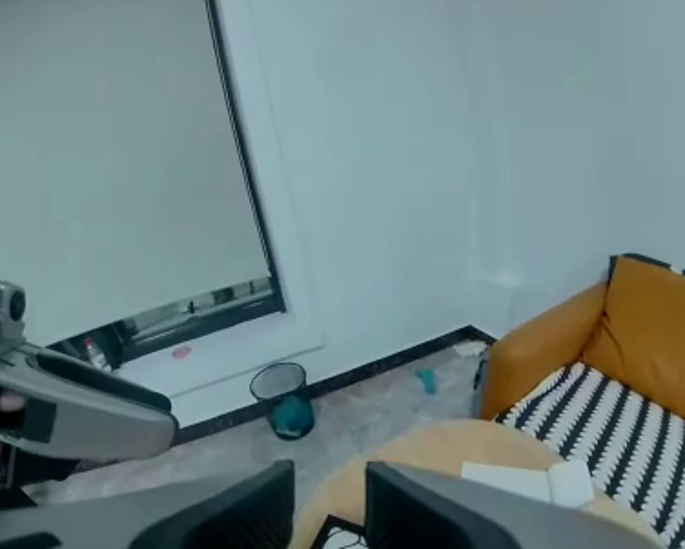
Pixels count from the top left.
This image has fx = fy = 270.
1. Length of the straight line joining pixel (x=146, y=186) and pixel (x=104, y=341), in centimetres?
75.4cm
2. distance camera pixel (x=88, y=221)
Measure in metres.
0.862m
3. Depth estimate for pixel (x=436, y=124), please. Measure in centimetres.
115.1cm
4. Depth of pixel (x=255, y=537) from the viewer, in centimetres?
6.2cm
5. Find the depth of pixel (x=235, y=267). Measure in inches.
43.7in
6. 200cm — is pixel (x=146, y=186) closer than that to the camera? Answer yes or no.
yes
